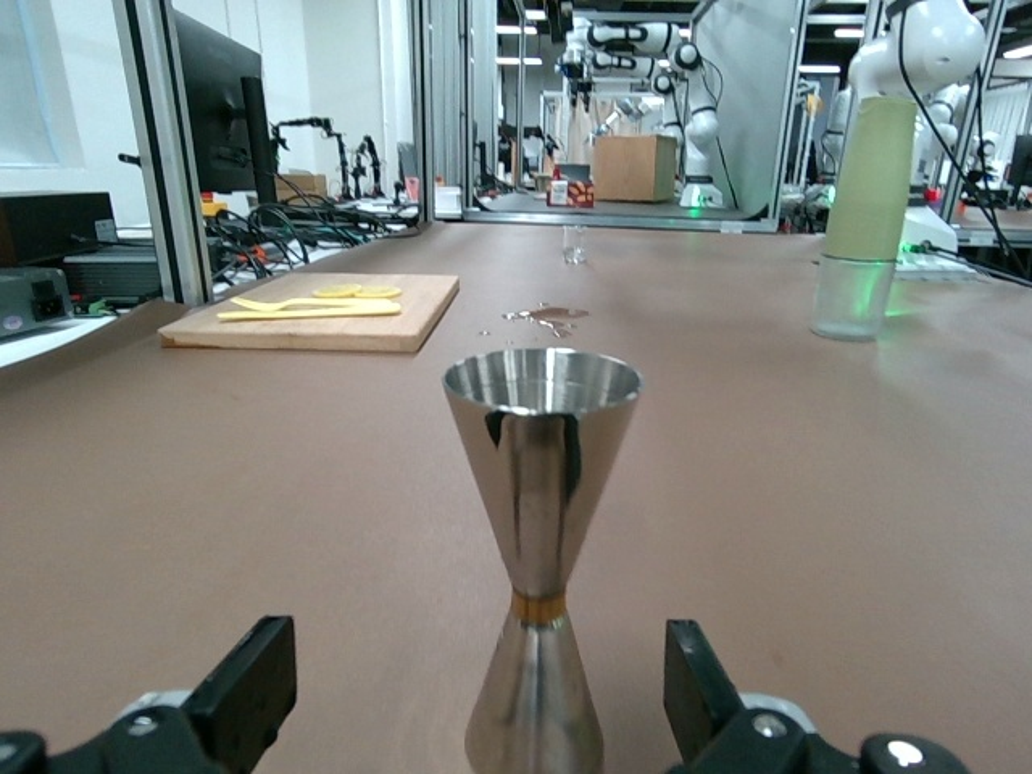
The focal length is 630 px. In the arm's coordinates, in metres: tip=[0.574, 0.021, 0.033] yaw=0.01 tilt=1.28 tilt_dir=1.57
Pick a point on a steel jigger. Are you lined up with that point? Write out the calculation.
Steel jigger: at (539, 547)
Where the gripper would land if lowered vertically: (482, 629)
Gap right in the image ≈ 0.015 m
Gap up in the image ≈ -0.007 m, ignoring height (the point only appears above the landing spot because of the viewpoint)
Image right, in the arm's axes = (cos(yaw), sin(yaw)) = (cos(0.01), sin(0.01)) = (1.000, 0.010)
Image up, in the arm's axes = (-sin(yaw), cos(yaw)) = (-0.010, 1.000)
Move = gap right × image right + gap up × image up = 0.015 × (1.000, 0.010) + (-0.007) × (-0.010, 1.000) = (0.015, -0.007) m
Goal = tip + move = (0.574, 0.021) + (0.015, -0.007) = (0.589, 0.014) m
Length of the move = √(0.015² + (-0.007)²) = 0.017 m
Lined up (within 0.02 m)? 0.017 < 0.02, so yes
